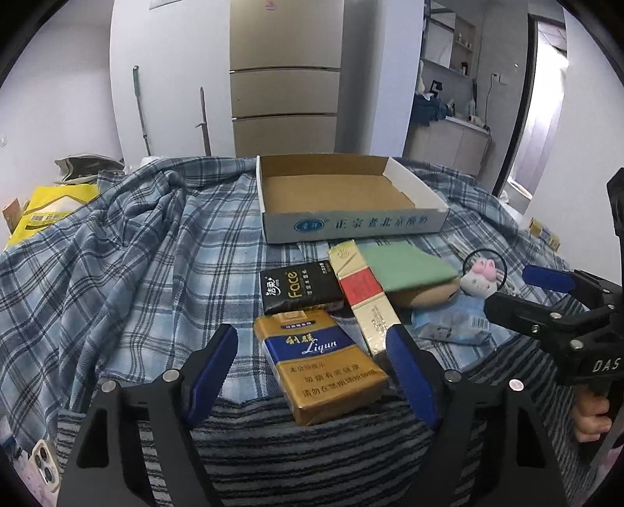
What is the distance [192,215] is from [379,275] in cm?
23.5

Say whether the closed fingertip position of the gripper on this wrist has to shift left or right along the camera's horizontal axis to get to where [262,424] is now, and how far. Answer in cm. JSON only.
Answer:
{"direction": "left", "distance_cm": 2.6}

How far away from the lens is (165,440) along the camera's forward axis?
39 mm

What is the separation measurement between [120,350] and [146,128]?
1748 millimetres

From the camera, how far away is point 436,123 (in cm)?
117.8

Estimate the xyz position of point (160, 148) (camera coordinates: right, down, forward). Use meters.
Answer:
(-1.071, -0.820, 1.311)

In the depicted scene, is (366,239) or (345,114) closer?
(366,239)

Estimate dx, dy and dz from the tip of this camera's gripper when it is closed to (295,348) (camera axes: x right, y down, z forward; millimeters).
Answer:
(-10, 16, 7)

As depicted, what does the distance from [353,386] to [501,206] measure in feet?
1.373

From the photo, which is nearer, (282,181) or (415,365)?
(415,365)

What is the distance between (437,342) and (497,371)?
0.063 metres

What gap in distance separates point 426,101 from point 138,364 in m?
1.683

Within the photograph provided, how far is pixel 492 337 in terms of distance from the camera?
0.181 metres

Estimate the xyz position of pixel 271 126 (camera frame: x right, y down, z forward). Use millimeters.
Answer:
(-195, -668, 1028)

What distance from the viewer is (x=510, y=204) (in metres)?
1.701

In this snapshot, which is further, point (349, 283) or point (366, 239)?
point (366, 239)

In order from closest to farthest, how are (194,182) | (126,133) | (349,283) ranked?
1. (349,283)
2. (194,182)
3. (126,133)

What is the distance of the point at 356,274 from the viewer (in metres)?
0.160

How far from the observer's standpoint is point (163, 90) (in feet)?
3.406

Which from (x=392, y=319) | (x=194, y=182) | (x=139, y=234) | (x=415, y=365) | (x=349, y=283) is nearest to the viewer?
(x=415, y=365)

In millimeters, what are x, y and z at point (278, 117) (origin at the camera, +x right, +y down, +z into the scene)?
(-161, -706, 1001)

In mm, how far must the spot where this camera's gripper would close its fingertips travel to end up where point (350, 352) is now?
30

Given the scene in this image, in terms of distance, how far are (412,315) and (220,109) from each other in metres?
1.657

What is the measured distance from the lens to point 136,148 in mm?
1240

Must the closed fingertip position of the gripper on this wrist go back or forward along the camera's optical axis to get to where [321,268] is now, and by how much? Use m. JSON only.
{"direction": "forward", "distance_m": 0.074}

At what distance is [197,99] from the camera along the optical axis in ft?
3.830

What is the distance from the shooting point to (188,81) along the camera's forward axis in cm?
105.7
